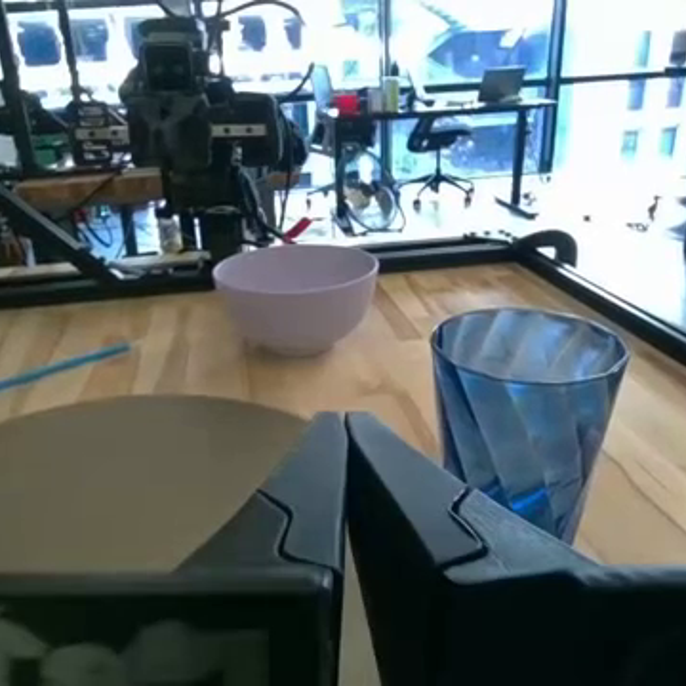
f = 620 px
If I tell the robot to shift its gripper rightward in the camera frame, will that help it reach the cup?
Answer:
Yes
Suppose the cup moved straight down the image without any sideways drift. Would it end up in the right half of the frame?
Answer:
Yes
